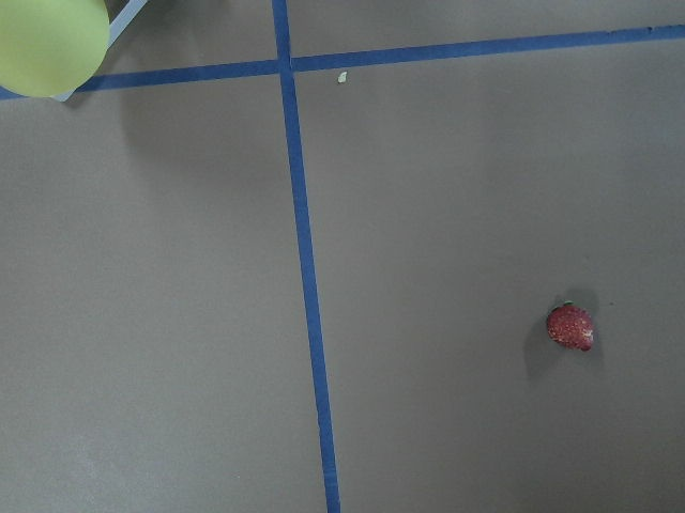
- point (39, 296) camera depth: 0.352 m
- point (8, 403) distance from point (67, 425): 0.045 m
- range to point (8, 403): 0.357 m
